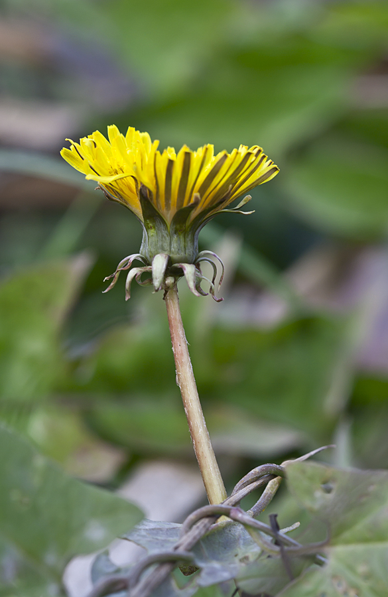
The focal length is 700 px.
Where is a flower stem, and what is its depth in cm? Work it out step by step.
Position in the image: (192, 398)
Endpoints: (166, 279), (216, 502)
Apparent size = √((216 − 166)² + (502 − 279)²) = 229 px
Real size ≈ 3.9 cm
Distance from the camera = focal length × real size ÷ apparent size = 700 × 3.9 ÷ 229 = 11.9 cm
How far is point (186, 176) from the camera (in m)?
0.117
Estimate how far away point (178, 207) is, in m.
0.122
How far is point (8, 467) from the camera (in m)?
0.113
